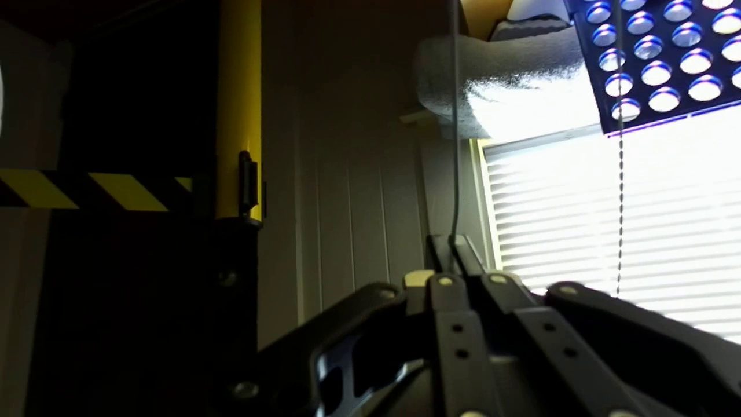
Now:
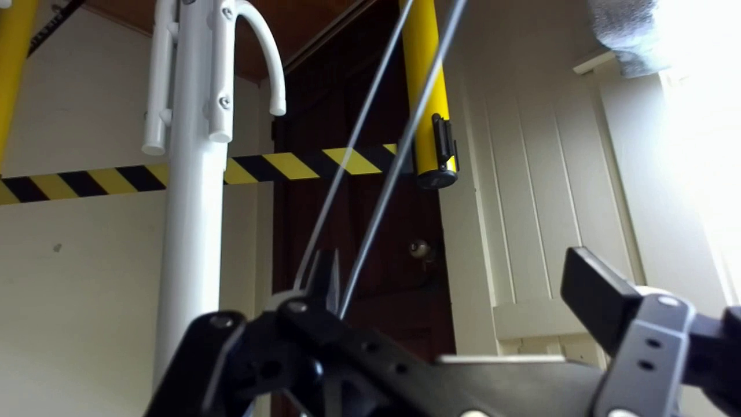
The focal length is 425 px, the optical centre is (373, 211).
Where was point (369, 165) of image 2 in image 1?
[154, 201]
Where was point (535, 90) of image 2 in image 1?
[364, 129]
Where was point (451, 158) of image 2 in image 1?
[257, 206]
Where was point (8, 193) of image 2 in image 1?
out of view
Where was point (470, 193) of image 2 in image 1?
[290, 224]
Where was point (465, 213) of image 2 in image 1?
[283, 243]
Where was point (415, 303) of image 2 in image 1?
[218, 338]
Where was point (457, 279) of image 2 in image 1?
[266, 314]
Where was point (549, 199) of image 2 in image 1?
[365, 240]
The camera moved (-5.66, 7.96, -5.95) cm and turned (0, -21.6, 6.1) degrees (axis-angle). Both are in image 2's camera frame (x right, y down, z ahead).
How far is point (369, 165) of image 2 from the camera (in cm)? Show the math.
Match in image 1: (154, 201)
Lens distortion: small
Corrected for the turn = (154, 201) rotated by (0, 21.6, -6.1) degrees = (331, 215)
Parallax in y = 215 - 165 = 50 px
Pixels from centre = 215 - 211 = 4 px
Depth = (focal length * move down - pixels from centre * move ahead) / parallax = (425 * 7.96 - 4 * (-5.95)) / 50 = (3383 - (-23.8)) / 50 = 3406.8 / 50 = 68.1 cm
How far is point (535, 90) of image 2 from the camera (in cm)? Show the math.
Match in image 1: (364, 129)
Lens distortion: small
Corrected for the turn = (364, 129) rotated by (0, 21.6, -6.1) degrees = (521, 116)
Parallax in y = 116 - 90 = 26 px
Pixels from centre = 116 - 211 = -95 px
Depth = (focal length * move down - pixels from centre * move ahead) / parallax = (425 * 7.96 - (-95) * (-5.95)) / 26 = (3383 - 565.25) / 26 = 2817.75 / 26 = 108.4 cm
